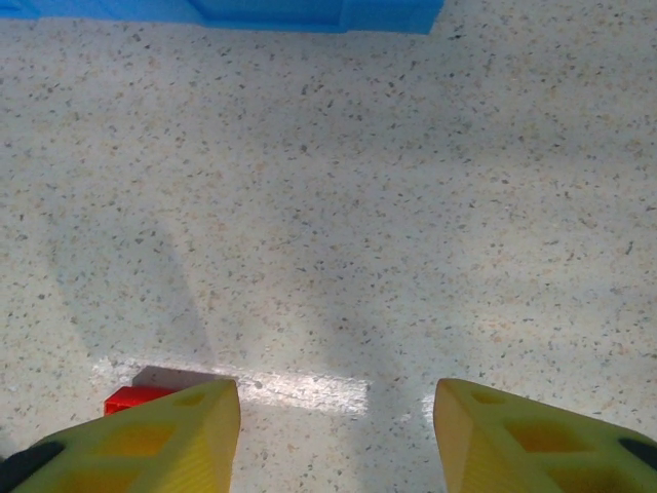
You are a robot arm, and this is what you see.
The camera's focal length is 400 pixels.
* **up-down alignment to the blue tray at [313, 15], tool frame:** 3.5 inches up
* **the blue tray at [313, 15] distance along gripper axis:** 5.8 inches
